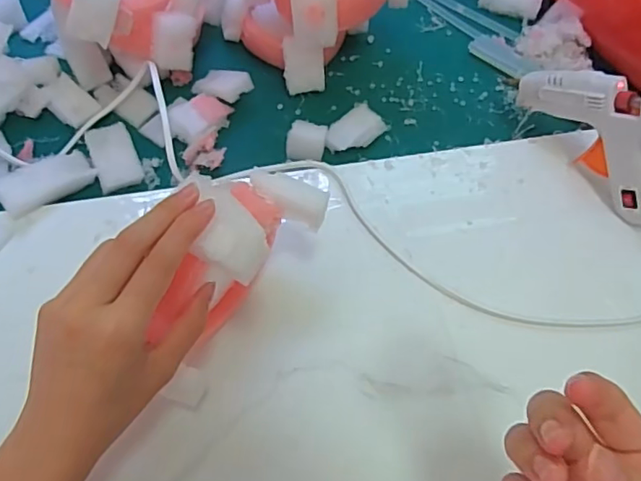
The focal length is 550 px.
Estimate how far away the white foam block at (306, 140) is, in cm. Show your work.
Opposite edges: (286, 140), (325, 140)
True size: about 3.2 cm
Size in pixels = 325 - 286 = 39 px
Distance from the camera = focal length * true size / size in pixels = 550 * 3.2 / 39 = 45.1 cm
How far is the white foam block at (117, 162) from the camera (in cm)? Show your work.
Opposite edges: (104, 126), (124, 187)
True size: about 5.1 cm
Size in pixels = sqrt((124 - 104)^2 + (187 - 126)^2) = 64 px
Distance from the camera = focal length * true size / size in pixels = 550 * 5.1 / 64 = 43.8 cm
